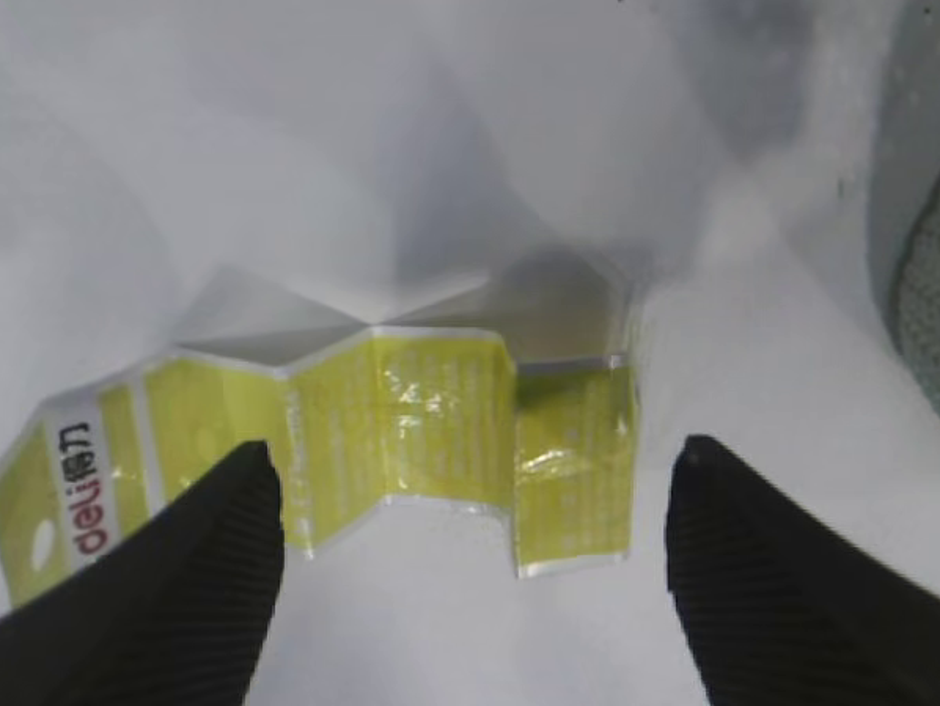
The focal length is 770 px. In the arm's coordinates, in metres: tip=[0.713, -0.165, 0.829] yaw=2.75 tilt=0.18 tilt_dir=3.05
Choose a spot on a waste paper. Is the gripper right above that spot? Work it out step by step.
Waste paper: at (382, 417)
Spot straight below the gripper: (445, 381)
Gap right in the picture ≈ -0.012 m
Gap up in the picture ≈ -0.008 m
Picture right, in the arm's axes = (cos(yaw), sin(yaw)) = (cos(2.75), sin(2.75)) = (-0.924, 0.382)
Picture up, in the arm's axes = (-sin(yaw), cos(yaw)) = (-0.382, -0.924)
Move = gap right * picture right + gap up * picture up = -0.012 * (-0.924, 0.382) + (-0.008) * (-0.382, -0.924) = (0.014, 0.003) m
Goal = tip + move = (0.713, -0.165) + (0.014, 0.003) = (0.727, -0.162) m
Length of the move = sqrt(0.014^2 + 0.003^2) = 0.014 m
Lined up (within 0.02 m)? 0.014 < 0.02, so yes
